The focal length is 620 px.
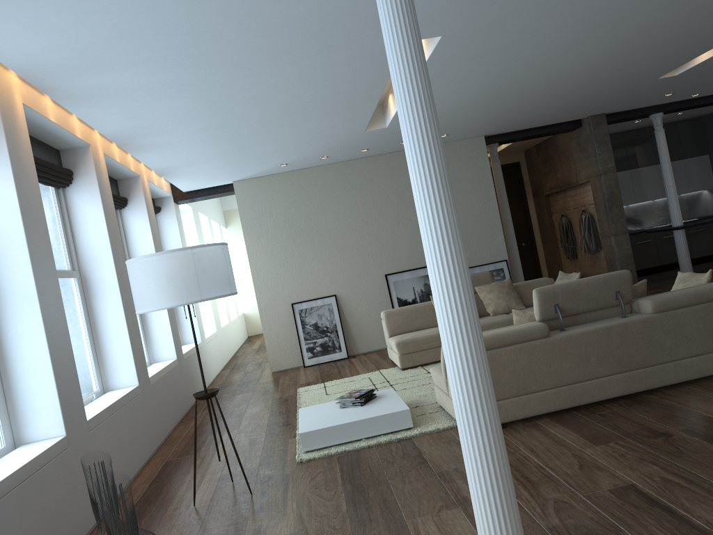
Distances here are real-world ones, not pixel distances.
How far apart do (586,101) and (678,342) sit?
16.5 ft

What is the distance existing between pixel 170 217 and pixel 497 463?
26.4 ft

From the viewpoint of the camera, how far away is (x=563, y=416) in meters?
4.56

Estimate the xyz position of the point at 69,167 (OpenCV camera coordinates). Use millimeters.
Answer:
(-2716, -945, 5838)

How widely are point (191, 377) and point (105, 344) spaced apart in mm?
2572

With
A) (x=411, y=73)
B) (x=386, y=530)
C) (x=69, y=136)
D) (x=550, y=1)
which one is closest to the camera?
(x=411, y=73)

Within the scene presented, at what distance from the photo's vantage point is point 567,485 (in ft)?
11.0

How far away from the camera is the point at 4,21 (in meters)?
3.20

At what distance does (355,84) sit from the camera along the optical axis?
5607mm

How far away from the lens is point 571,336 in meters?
4.57

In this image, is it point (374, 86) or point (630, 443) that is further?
point (374, 86)

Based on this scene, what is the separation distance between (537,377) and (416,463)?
1.12 m

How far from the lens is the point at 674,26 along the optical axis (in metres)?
5.78

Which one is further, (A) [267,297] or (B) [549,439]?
(A) [267,297]

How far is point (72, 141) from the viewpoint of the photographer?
18.4 ft

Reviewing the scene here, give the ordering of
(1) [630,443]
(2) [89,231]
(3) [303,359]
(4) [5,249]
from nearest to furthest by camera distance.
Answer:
(1) [630,443] → (4) [5,249] → (2) [89,231] → (3) [303,359]

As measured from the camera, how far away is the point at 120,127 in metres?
5.49

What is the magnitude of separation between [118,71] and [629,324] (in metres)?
4.08

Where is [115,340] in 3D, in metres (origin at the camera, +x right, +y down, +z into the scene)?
(-2.28, 0.69, 5.86)

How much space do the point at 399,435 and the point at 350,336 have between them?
478cm

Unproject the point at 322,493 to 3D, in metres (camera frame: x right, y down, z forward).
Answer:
(-0.22, 1.45, 3.97)

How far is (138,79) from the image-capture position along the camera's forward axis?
4.40m

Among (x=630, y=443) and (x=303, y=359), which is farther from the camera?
(x=303, y=359)
